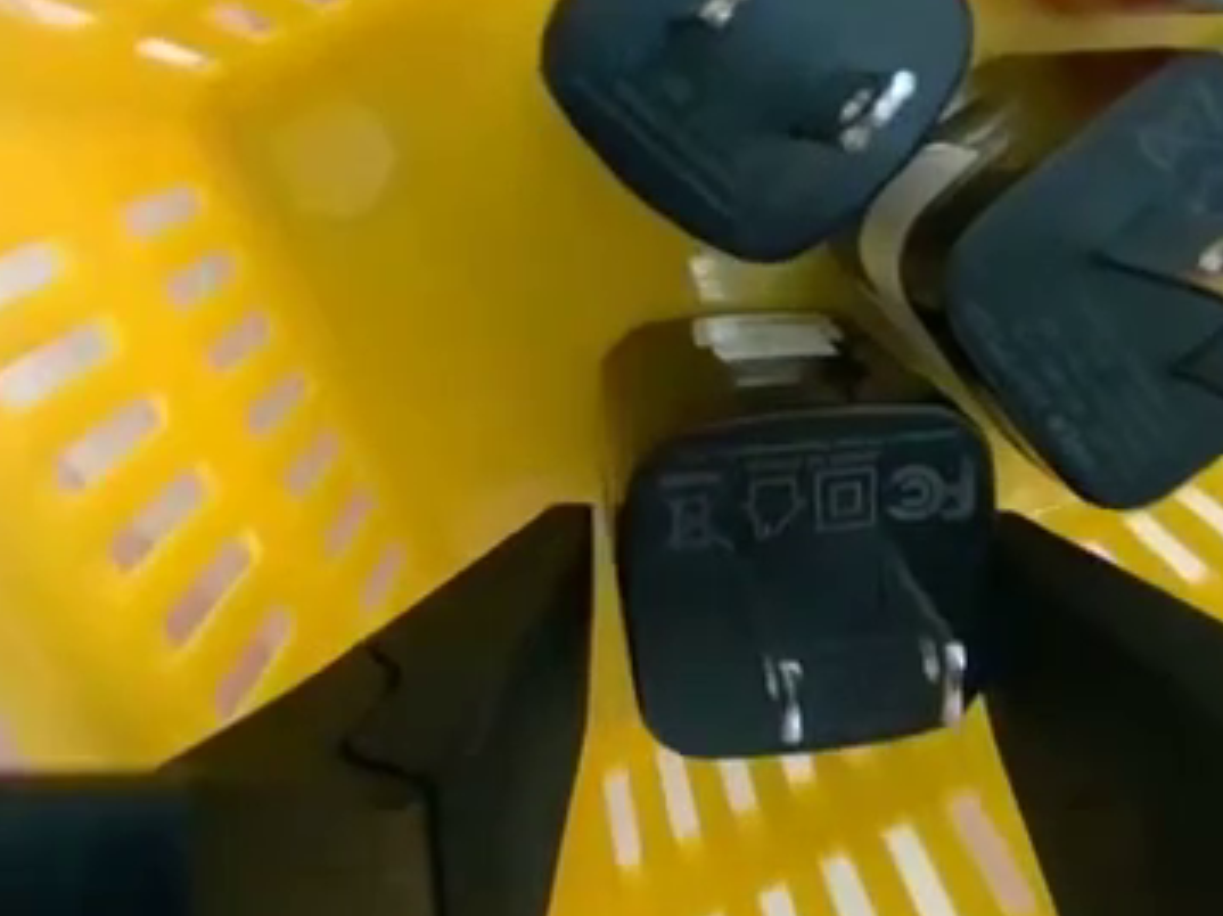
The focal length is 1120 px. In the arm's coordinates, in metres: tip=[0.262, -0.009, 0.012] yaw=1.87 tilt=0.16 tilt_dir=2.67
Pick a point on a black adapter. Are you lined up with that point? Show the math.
Black adapter: at (790, 596)
Going straight down, the gripper lands at: (789, 554)
Error right in the image ≈ -0.005 m
Error up in the image ≈ 0.005 m (measured in the arm's xy plane; from this camera angle, the point appears below the landing spot)
Image right, in the arm's axes = (cos(yaw), sin(yaw)) = (cos(1.87), sin(1.87)) = (-0.295, 0.956)
Image up, in the arm's axes = (-sin(yaw), cos(yaw)) = (-0.956, -0.295)
Move = error right × image right + error up × image up = -0.005 × (-0.295, 0.956) + 0.005 × (-0.956, -0.295) = (-0.003, -0.006) m
New position = tip + move = (0.262, -0.009) + (-0.003, -0.006) = (0.259, -0.015) m
Distance to move = √((-0.003)² + (-0.006)²) = 0.007 m
Lined up (within 0.02 m)? 0.007 < 0.02, so yes
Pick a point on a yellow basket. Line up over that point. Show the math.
Yellow basket: at (100, 189)
Going straight down, the gripper lands at: (789, 554)
Error right in the image ≈ -0.061 m
Error up in the image ≈ 0.036 m
Image right, in the arm's axes = (cos(yaw), sin(yaw)) = (cos(1.87), sin(1.87)) = (-0.295, 0.956)
Image up, in the arm's axes = (-sin(yaw), cos(yaw)) = (-0.956, -0.295)
Move = error right × image right + error up × image up = -0.061 × (-0.295, 0.956) + 0.036 × (-0.956, -0.295) = (-0.016, -0.069) m
New position = tip + move = (0.262, -0.009) + (-0.016, -0.069) = (0.246, -0.078) m
Distance to move = √((-0.016)² + (-0.069)²) = 0.071 m
Lined up before moving (within 0.02 m)? 0.071 ≥ 0.02, so no
